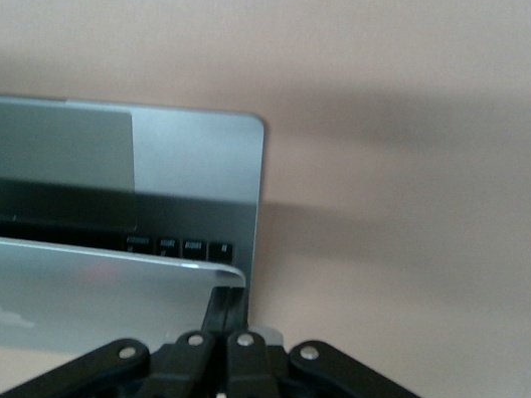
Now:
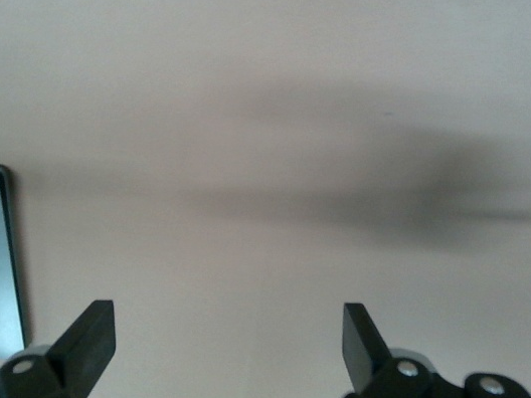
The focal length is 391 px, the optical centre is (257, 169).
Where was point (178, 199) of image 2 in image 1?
[484, 163]
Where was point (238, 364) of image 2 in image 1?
[506, 392]
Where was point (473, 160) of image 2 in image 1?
out of view
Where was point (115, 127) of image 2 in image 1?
[419, 57]
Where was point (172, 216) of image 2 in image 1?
[469, 188]
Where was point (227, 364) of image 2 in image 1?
[491, 391]
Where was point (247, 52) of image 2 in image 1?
out of view
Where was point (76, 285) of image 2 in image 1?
[319, 280]
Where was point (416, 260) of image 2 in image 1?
out of view
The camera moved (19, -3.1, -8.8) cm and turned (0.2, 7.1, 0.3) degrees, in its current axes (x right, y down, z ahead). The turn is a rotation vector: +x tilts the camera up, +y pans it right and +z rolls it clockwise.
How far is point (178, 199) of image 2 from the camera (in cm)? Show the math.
Same point in image 1: (484, 163)
Lens distortion: small
With the camera's turn undone = (484, 163) rotated by (-0.2, -7.1, -0.3) degrees = (423, 164)
Parallax in x = 423 - 178 = 245 px
Pixels from centre = 423 - 257 = 166 px
Depth = (focal length × move right - pixels from centre × move ahead) / parallax = (391 × 19 - 166 × (-8.8)) / 245 = (7429 - (-1460.8)) / 245 = 8889.8 / 245 = 36.3 cm
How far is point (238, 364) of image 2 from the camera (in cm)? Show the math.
Same point in image 1: (506, 392)
Lens distortion: small
With the camera's turn undone = (506, 392) rotated by (-0.2, -7.1, -0.3) degrees = (444, 378)
Parallax in x = 444 - 238 = 206 px
Pixels from centre = 444 - 257 = 187 px
Depth = (focal length × move right - pixels from centre × move ahead) / parallax = (391 × 19 - 187 × (-8.8)) / 206 = (7429 - (-1645.6)) / 206 = 9074.6 / 206 = 44.1 cm
